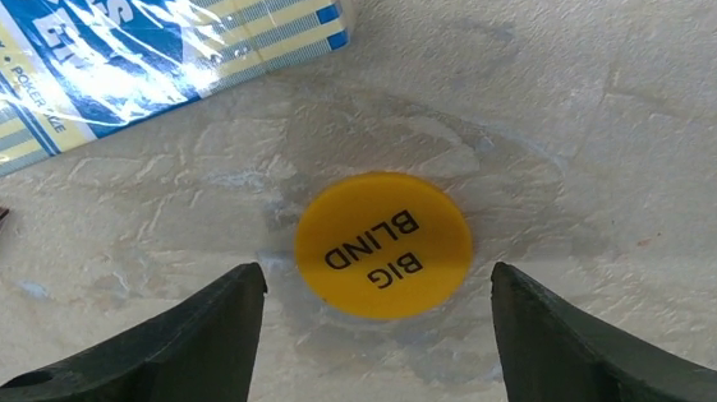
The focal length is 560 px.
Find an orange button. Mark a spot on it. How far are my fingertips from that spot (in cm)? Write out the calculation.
Where the fingertips would meet: pixel (373, 309), depth ≈ 14.8 cm
Orange button: pixel (384, 235), depth ≈ 15.0 cm
Forward = object depth - fingertip depth = 15.0 - 14.8 = 0.2 cm
Right of the fingertips ≈ 0.3 cm
Down from the fingertips ≈ -1.9 cm
Total distance = sqrt(forward^2 + right^2 + down^2) = sqrt(0.2^2 + 0.3^2 + (-1.9)^2) = 1.9 cm
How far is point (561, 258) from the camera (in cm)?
15.7
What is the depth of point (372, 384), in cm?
18.9
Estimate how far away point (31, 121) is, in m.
0.114
